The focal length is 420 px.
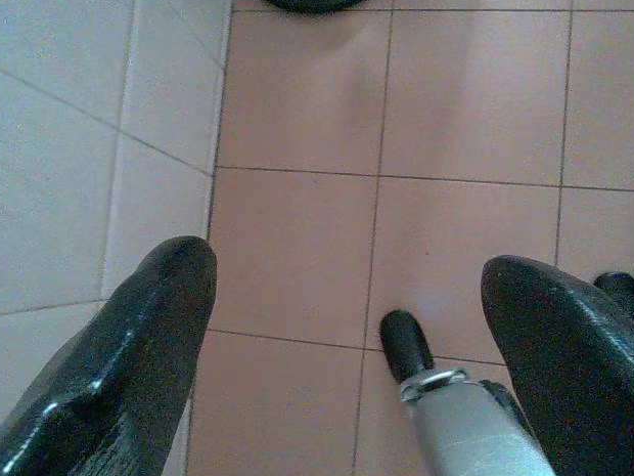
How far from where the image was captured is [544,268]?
0.277ft

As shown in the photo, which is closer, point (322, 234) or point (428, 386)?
point (428, 386)

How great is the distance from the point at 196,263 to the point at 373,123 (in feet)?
2.21

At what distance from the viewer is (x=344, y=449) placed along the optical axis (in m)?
0.69

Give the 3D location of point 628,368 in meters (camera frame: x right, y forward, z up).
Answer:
(0.044, 0.059, -0.019)

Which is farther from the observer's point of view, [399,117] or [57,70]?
[399,117]

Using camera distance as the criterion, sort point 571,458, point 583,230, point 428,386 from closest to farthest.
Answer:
point 571,458 < point 428,386 < point 583,230

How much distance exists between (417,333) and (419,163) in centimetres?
28.1

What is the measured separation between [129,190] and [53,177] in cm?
11.1

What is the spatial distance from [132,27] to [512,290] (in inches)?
20.57

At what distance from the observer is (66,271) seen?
1.325 feet

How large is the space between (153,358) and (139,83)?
0.51m

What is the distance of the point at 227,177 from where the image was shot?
75.1 centimetres

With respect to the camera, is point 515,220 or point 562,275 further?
point 515,220

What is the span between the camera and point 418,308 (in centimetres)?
68.6

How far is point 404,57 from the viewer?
2.353ft

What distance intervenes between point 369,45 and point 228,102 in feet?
0.89

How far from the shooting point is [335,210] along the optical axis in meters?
0.72

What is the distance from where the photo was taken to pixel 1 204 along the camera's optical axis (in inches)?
13.02

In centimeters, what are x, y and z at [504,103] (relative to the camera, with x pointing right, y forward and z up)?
(31.2, 68.6, 22.3)

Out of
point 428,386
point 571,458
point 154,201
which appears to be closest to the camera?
point 571,458

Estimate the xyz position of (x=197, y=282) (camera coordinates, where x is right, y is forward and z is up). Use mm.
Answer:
(-25, 89, -9)

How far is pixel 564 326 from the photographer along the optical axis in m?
0.07
